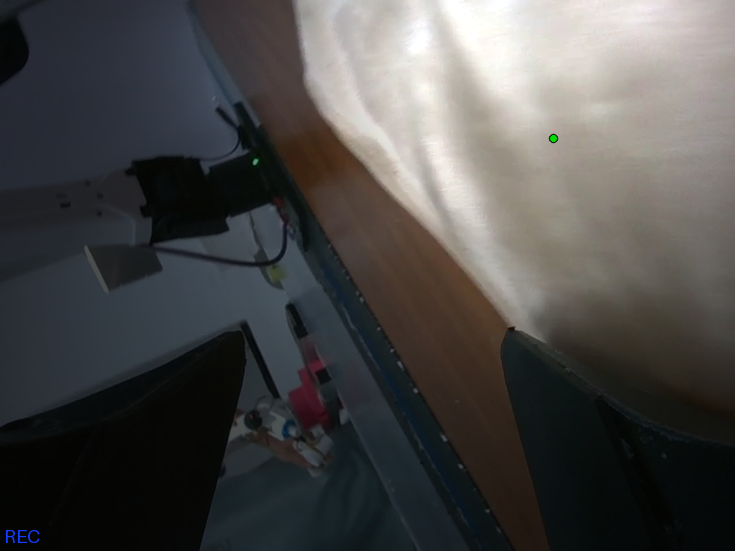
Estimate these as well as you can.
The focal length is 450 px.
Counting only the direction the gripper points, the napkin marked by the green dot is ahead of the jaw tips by 2 cm.
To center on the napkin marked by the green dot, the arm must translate right.
